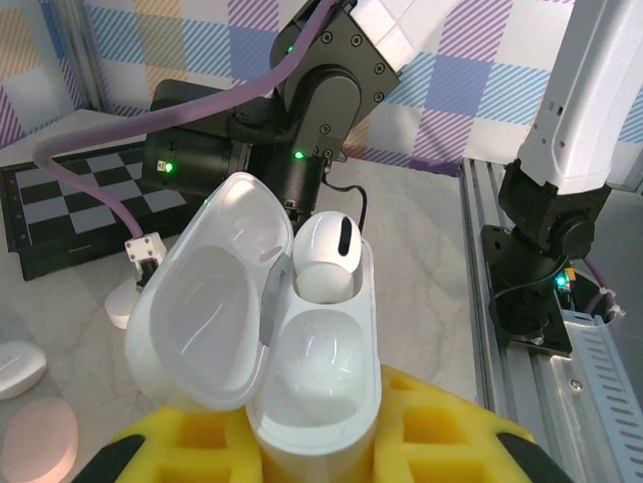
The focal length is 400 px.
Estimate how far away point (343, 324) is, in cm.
7.4
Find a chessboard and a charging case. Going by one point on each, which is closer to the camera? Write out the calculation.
Chessboard: at (58, 228), depth ≈ 41.1 cm
Charging case: at (224, 337), depth ≈ 6.3 cm
Depths: 6.3 < 41.1
Answer: charging case
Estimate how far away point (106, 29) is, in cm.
71.9
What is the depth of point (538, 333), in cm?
39.1
